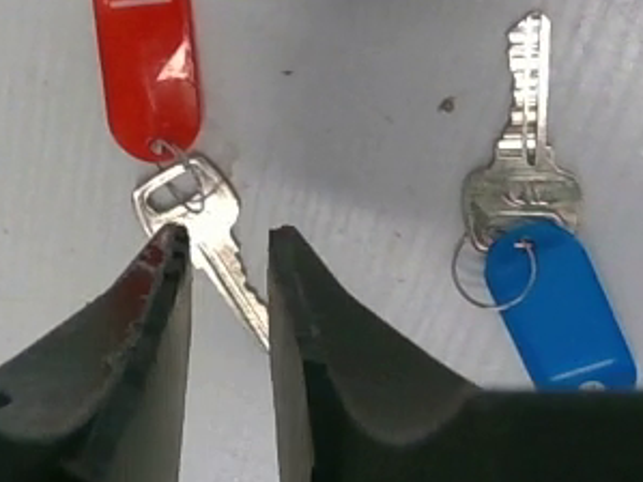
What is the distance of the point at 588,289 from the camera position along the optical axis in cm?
18.8

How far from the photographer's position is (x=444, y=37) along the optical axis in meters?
0.18

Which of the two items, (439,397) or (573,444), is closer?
(573,444)

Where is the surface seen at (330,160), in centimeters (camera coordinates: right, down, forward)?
(0.2, -1.9, 19.2)

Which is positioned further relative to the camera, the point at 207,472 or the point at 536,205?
the point at 207,472

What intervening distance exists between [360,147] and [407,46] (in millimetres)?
25

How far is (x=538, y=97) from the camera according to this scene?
0.586ft

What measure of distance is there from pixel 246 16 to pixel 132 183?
51 mm

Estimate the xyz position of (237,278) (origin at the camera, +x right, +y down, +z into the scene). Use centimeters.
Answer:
(-2.1, 0.9, 20.6)

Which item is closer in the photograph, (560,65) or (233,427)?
(560,65)

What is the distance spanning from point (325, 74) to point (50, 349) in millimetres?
111

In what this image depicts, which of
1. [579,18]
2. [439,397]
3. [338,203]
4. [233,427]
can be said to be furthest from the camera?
[233,427]

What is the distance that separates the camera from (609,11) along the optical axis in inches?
6.72

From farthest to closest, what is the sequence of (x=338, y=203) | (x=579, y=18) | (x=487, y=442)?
(x=338, y=203) > (x=579, y=18) > (x=487, y=442)

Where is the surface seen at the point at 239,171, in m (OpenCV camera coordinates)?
(-0.019, -0.017, 0.196)

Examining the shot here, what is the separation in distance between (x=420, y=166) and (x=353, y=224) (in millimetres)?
21

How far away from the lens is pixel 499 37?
17.6 centimetres

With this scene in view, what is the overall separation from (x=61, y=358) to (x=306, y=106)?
113 mm

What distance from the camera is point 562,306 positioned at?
0.19m

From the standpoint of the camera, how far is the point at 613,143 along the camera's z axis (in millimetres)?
180

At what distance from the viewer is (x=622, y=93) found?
0.18 meters

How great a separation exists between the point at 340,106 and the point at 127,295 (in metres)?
0.09

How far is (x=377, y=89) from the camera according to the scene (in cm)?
18.4
